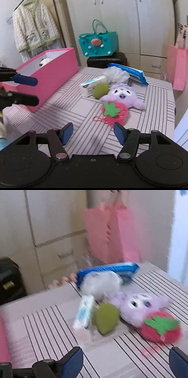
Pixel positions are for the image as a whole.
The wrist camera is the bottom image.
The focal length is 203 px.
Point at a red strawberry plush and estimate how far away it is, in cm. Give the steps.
Location: (161, 327)
Opposite edges: (152, 342), (172, 316)
Size in pixels = √((172 − 152)² + (342 − 316)²) = 33 px
True size ≈ 5.1 cm
Distance = focal length × true size / size in pixels = 203 × 5.1 / 33 = 31.4 cm
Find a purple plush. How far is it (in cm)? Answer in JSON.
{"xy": [141, 305], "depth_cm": 33.8}
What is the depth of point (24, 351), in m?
0.299
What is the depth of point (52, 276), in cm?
118.4
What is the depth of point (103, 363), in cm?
28.9
